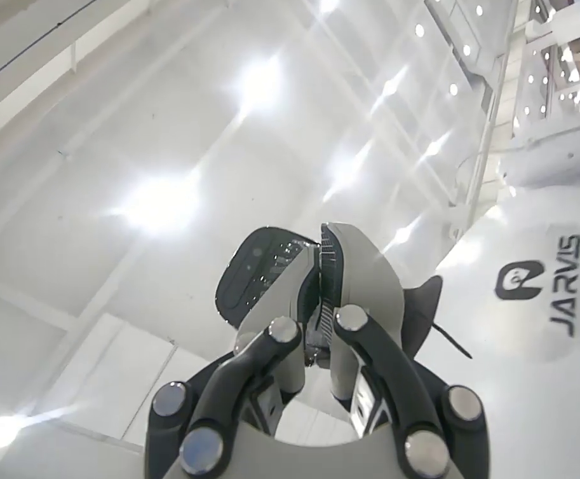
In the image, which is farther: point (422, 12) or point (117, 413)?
point (422, 12)

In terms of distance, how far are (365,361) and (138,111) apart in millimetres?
3737

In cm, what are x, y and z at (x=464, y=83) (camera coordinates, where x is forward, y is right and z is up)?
(525.0, 319.7, 284.8)

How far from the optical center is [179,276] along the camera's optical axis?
3.542 m

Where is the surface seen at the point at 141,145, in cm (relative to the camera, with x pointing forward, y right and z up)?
(323.9, -154.3, 99.1)

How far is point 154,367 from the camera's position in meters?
3.474

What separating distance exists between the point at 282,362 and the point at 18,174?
3.797 metres

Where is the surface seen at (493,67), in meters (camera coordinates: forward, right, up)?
(5.373, 3.882, 3.266)

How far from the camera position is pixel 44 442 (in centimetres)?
291.8

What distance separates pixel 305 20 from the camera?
389.7 centimetres

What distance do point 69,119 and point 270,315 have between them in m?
3.755

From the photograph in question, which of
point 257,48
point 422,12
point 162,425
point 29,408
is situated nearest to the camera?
point 162,425

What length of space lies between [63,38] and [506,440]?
358.2cm

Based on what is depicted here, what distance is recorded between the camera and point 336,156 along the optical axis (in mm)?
4195

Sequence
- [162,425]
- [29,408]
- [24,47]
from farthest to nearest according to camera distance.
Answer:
[29,408]
[24,47]
[162,425]

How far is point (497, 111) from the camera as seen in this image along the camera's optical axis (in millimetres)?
5268

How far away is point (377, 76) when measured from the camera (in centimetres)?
447.7

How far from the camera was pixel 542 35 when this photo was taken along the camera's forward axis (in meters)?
4.536

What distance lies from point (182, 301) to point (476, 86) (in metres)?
6.267

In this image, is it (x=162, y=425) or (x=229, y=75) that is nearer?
(x=162, y=425)

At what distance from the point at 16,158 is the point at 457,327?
3.819 meters

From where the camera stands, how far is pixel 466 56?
207.46 inches
